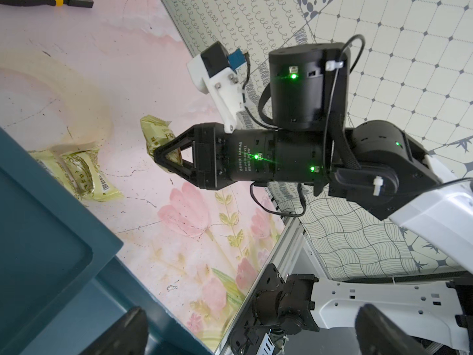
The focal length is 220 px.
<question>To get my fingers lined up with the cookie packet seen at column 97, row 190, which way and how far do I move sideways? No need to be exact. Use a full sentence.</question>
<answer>The sideways correction needed to align the end effector with the cookie packet seen at column 97, row 190 is 21 centimeters to the left.</answer>
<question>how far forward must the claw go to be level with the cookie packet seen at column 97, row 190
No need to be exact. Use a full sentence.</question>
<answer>Along where the gripper points, the separation between its tips and the cookie packet seen at column 97, row 190 is 21 centimeters.</answer>
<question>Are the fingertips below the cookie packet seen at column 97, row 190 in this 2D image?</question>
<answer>Yes.</answer>
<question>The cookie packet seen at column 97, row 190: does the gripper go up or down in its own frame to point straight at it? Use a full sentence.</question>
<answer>In gripper coordinates, pointing straight at the cookie packet seen at column 97, row 190 requires the gripper to move down.</answer>
